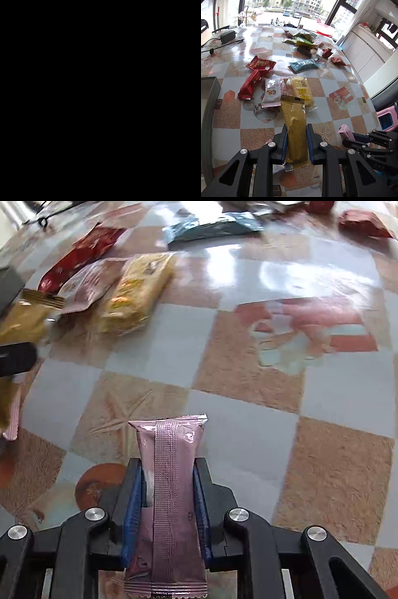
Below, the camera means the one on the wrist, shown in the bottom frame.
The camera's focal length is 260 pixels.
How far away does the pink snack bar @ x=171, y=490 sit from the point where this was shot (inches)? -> 4.0 inches
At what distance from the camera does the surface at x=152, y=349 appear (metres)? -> 0.168 metres
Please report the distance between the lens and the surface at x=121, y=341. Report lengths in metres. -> 0.175 metres
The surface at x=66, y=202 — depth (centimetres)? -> 37.9 centimetres
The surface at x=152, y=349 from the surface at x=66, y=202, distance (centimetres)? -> 51.5 centimetres
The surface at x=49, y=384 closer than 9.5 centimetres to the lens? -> no
